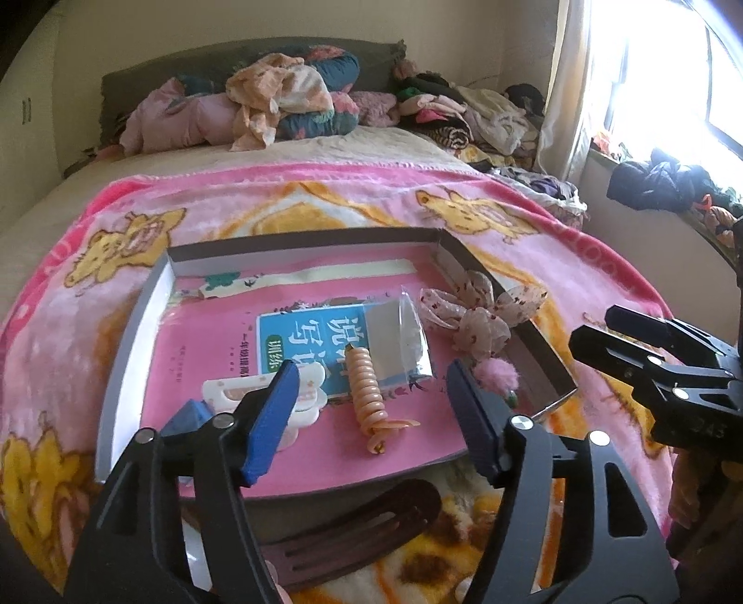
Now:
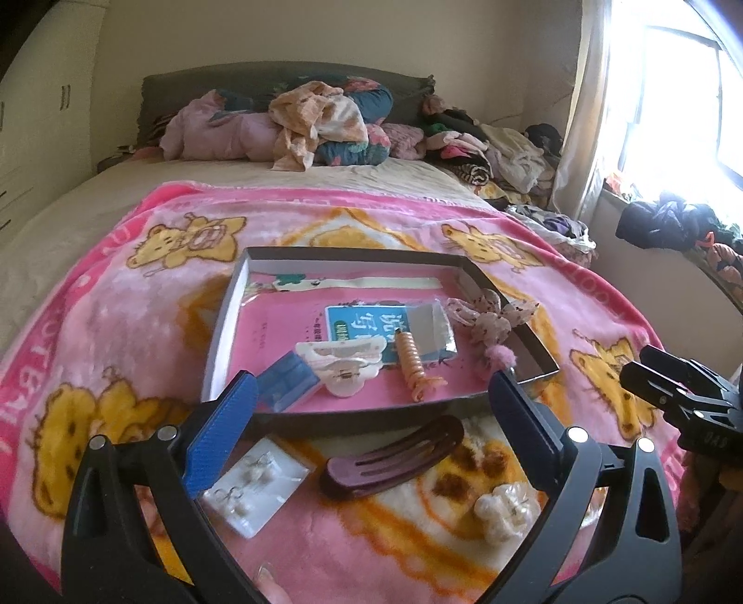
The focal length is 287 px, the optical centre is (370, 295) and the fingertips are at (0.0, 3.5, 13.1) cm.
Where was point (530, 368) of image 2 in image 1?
[540, 389]
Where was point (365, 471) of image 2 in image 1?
[299, 563]
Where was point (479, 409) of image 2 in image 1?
[464, 453]
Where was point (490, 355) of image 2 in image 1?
[481, 377]
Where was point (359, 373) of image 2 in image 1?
[287, 422]
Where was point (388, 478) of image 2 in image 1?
[332, 571]
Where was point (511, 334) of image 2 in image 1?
[511, 339]
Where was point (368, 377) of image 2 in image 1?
[303, 424]
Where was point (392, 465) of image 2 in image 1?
[338, 552]
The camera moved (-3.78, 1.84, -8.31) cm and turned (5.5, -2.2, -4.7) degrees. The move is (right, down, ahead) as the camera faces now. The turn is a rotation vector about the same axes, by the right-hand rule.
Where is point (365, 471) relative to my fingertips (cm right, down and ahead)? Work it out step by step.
In image 1: (299, 563)
Lens distortion: too large to triangulate
Depth ≈ 15.9 cm
Right of the camera ≈ -0.3 cm
Down from the camera ≈ 11.3 cm
From the fingertips = (right, down, depth) - fingertips = (-0.3, 11.3, 15.9) - (0.0, 3.5, 13.1) = (-0.3, 7.8, 2.8) cm
Is that point where the fingertips would close? no
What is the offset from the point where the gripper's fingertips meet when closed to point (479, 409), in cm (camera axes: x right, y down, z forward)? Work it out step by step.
In image 1: (464, 453)
Lens distortion: too large to triangulate
Depth ≈ 21.0 cm
Right of the camera ≈ 8.9 cm
Down from the camera ≈ 9.4 cm
From the fingertips = (right, down, depth) - fingertips = (8.9, 9.4, 21.0) - (0.0, 3.5, 13.1) = (8.9, 5.9, 7.9) cm
Is that point where the fingertips would close? no
